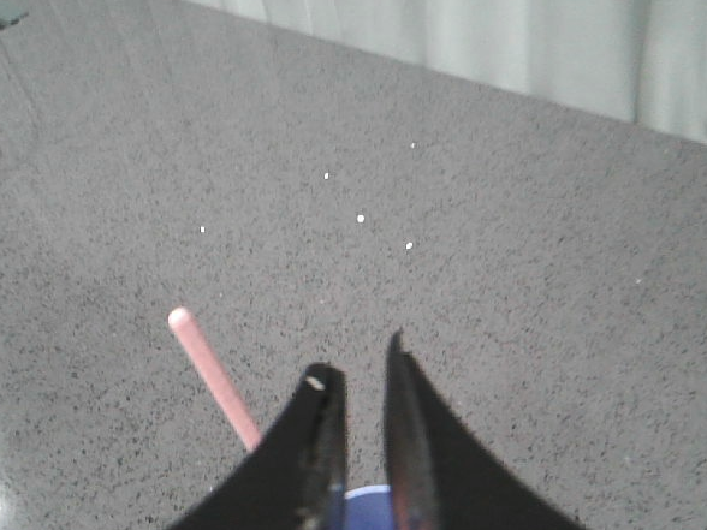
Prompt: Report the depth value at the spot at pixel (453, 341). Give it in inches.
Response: 16.9 in.

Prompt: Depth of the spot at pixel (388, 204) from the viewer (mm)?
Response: 545 mm.

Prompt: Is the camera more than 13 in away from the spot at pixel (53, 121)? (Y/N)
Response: Y.

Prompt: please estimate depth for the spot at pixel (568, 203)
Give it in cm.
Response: 52.0 cm.

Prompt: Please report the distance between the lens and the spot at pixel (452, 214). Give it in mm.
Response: 526 mm.

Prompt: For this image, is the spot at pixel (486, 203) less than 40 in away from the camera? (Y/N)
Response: Y.

